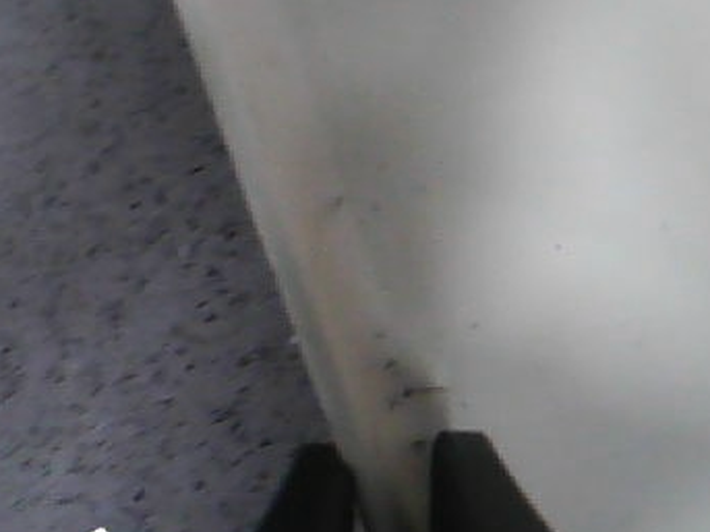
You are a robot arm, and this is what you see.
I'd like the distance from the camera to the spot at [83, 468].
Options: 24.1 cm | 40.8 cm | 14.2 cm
24.1 cm
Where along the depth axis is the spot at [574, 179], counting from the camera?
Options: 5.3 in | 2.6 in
5.3 in
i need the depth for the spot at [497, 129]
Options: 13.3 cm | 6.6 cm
13.3 cm
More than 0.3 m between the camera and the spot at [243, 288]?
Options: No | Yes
No
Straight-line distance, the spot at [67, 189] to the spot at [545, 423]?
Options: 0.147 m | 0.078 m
0.147 m
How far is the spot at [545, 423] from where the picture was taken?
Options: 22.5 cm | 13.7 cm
13.7 cm
